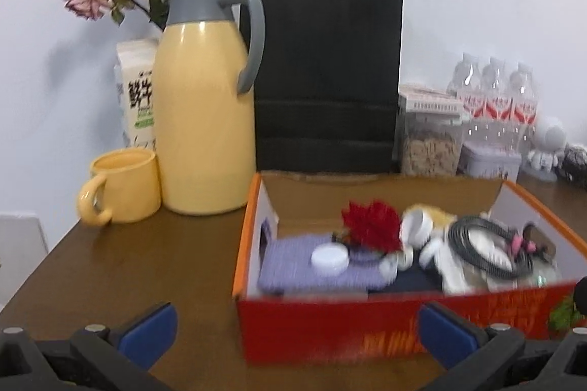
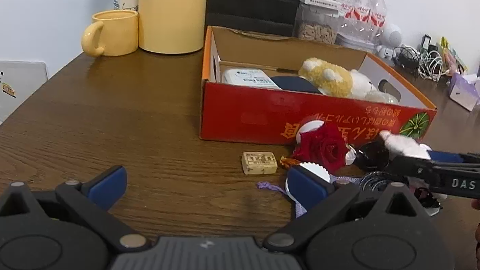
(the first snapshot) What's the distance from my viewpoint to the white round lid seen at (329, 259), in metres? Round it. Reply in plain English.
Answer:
Roughly 0.31 meters.
